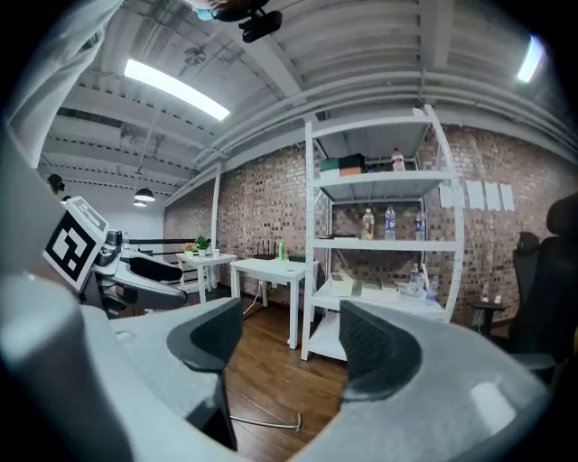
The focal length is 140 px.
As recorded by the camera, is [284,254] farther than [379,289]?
Yes

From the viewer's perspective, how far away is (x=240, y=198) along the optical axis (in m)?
2.166

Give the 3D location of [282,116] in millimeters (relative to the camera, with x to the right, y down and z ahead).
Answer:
(-113, -1414, 1395)

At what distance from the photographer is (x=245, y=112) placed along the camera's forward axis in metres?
1.621

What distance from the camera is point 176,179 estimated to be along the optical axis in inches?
136.94

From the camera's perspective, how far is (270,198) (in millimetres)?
1861

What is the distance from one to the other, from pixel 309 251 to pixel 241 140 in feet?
6.594

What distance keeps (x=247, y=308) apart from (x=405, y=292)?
71.94 inches

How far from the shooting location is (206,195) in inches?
108.41

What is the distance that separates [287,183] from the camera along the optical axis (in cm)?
173.6

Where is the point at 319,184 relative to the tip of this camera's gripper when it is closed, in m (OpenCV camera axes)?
(0.195, -0.368, 0.777)

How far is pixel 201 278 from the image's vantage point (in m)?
1.349

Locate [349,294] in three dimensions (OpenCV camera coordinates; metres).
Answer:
(0.405, 0.440, 0.853)

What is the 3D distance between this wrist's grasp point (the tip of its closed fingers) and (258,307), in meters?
1.980

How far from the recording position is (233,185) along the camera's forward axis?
7.496 ft

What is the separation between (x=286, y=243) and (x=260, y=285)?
30.08 inches

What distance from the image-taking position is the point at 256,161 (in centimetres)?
203.1

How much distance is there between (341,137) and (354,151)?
10.35 inches

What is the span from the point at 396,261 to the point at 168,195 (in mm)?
7133

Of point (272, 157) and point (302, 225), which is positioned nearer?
point (302, 225)

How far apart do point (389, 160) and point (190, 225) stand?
165.90 inches

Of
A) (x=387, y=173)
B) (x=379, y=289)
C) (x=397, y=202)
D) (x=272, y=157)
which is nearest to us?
(x=387, y=173)

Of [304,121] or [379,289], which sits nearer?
[379,289]

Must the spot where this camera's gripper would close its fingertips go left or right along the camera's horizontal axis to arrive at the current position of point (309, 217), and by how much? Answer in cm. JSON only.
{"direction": "right", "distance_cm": 12.8}

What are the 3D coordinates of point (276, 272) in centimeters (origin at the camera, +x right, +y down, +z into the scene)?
(-11.9, 34.2, 108.3)

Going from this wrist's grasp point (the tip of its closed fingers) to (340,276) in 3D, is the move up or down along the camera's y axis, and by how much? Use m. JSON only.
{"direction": "down", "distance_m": 0.297}

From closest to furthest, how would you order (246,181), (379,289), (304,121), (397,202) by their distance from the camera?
(379,289), (397,202), (304,121), (246,181)
